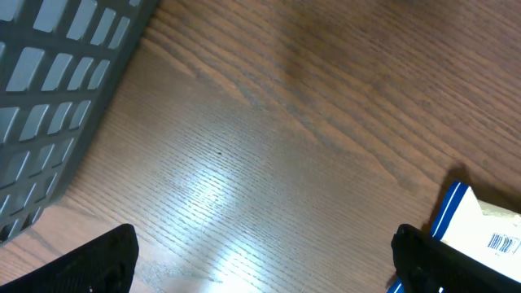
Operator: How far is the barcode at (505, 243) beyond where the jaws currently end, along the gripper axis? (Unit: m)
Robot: around 0.120 metres
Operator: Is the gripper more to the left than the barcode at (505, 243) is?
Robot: yes
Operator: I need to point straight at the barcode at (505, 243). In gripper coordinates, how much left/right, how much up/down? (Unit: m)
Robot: right by 0.240 metres, then down by 0.127 metres
